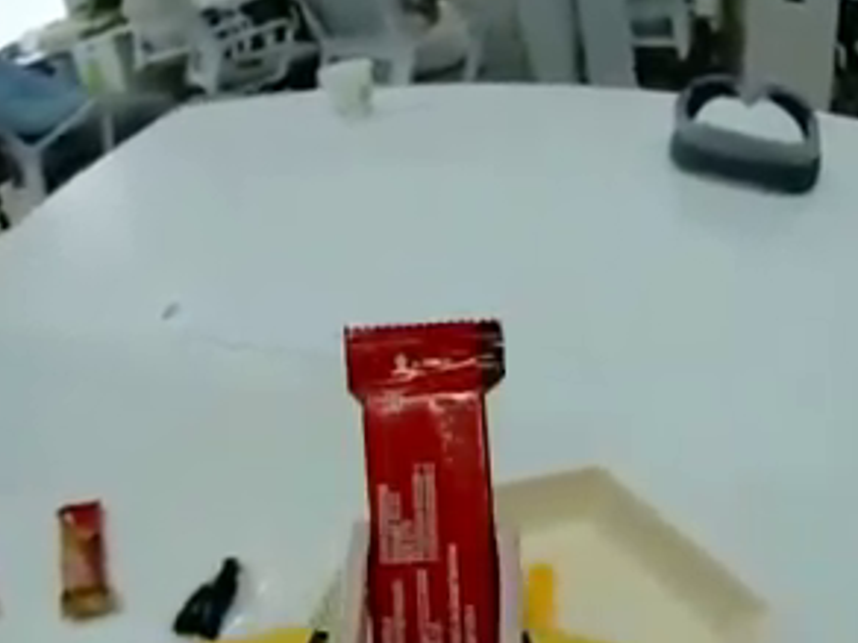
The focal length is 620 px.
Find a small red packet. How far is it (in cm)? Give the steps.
Position in the image: (421, 380)
Edge pixels: (371, 525), (492, 525)
Span in the image = 492 - 371 = 121 px
True span ≈ 2.5 cm
Depth = focal length * true span / span in the image = 620 * 2.5 / 121 = 12.8 cm
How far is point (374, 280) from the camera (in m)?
0.52
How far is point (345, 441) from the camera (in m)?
0.39
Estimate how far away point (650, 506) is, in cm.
28.1
